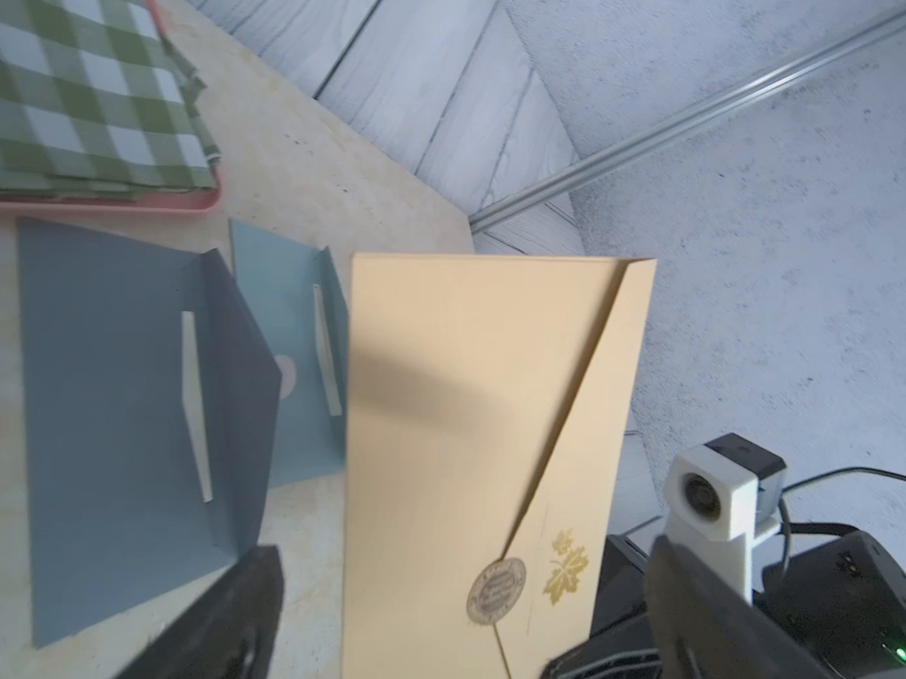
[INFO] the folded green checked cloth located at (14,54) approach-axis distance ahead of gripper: 23.7 centimeters.
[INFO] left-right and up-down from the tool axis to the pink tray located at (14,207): 24.4 centimeters to the left / 2.5 centimeters up.
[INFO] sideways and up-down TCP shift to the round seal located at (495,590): 1.4 centimeters to the right / 6.5 centimeters down.
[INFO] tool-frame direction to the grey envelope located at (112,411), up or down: Down.
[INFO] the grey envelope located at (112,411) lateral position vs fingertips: 21.1 centimeters to the left.
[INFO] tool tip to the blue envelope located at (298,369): 34.8 centimeters.
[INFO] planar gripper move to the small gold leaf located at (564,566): 4.1 centimeters to the right / 6.9 centimeters down.
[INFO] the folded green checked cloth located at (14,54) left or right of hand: Left.
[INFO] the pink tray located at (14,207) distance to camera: 24.4 centimeters.
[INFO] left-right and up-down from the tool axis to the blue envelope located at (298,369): 14.6 centimeters to the left / 14.5 centimeters down.
